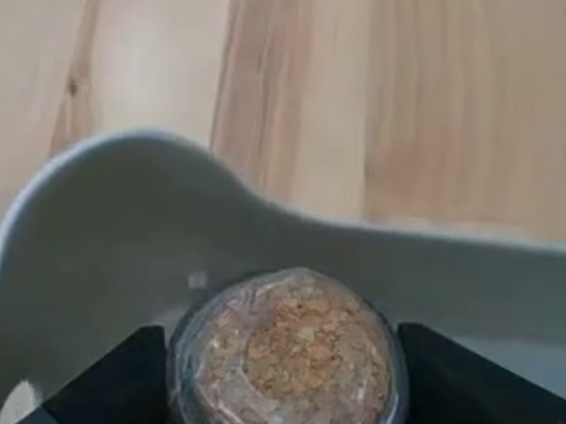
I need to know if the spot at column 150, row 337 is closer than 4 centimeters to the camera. No.
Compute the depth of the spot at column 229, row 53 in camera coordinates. Looking through the camera, the spot at column 229, row 53 is about 20.4 centimeters away.
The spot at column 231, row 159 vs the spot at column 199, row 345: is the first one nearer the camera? No.
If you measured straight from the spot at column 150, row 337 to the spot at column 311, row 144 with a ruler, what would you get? The direct distance between the spot at column 150, row 337 and the spot at column 311, row 144 works out to 11.3 centimeters.
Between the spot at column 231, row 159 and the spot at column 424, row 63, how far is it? The vector from the spot at column 424, row 63 to the spot at column 231, row 159 has a length of 7.4 centimeters.
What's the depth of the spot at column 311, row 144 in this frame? The camera is separated from the spot at column 311, row 144 by 19.5 centimeters.
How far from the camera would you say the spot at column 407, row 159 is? The spot at column 407, row 159 lies at roughly 19.7 centimeters from the camera.
